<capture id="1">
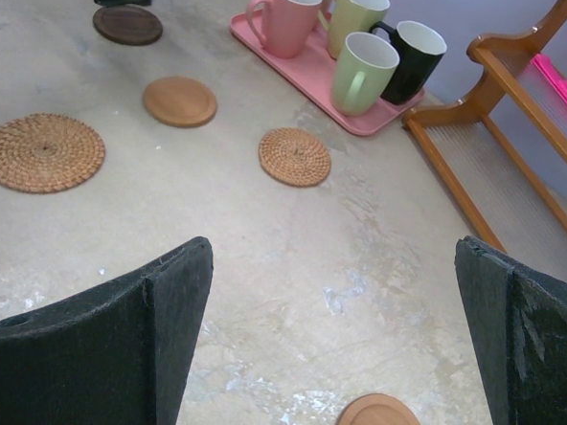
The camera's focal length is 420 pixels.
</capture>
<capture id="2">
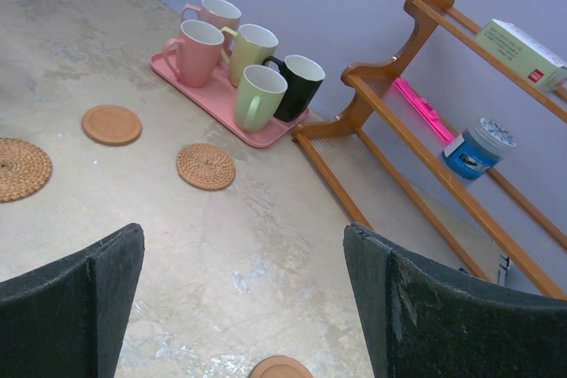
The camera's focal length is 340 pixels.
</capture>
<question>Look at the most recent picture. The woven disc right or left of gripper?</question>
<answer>Left</answer>
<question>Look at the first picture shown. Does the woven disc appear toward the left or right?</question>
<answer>Left</answer>
